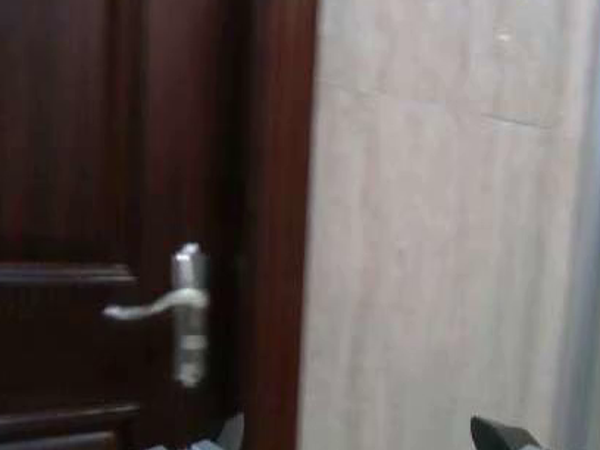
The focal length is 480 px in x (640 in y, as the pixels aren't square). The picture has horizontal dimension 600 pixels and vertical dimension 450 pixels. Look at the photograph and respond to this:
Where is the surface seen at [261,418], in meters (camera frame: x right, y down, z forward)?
(-0.049, 0.188, 0.619)

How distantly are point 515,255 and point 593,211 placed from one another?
0.171m

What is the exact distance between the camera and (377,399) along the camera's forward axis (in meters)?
0.659

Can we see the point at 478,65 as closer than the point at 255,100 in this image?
No

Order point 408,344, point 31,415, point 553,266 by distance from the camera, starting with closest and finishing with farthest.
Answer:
point 31,415
point 408,344
point 553,266

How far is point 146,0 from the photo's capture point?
0.597 metres

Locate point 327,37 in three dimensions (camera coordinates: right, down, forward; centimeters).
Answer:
(3.7, -17.8, 62.6)

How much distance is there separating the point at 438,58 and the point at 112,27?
415mm

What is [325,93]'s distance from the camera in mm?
628

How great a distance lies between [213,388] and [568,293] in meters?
0.603

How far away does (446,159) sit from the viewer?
2.224 feet

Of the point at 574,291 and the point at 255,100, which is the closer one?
the point at 255,100

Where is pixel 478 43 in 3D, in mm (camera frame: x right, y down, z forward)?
(257, -195, 687)

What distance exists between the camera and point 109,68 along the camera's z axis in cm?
59.7

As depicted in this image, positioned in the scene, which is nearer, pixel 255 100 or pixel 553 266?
pixel 255 100

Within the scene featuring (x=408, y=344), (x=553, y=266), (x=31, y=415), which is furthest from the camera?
(x=553, y=266)

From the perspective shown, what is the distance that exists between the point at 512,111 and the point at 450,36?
5.51 inches

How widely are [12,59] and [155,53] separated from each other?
0.492ft

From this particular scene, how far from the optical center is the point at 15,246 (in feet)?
1.880

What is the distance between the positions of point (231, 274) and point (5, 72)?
30.2 centimetres

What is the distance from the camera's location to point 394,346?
26.16 inches

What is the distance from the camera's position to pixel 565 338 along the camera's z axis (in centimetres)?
80.4

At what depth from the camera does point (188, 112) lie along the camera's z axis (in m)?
0.619
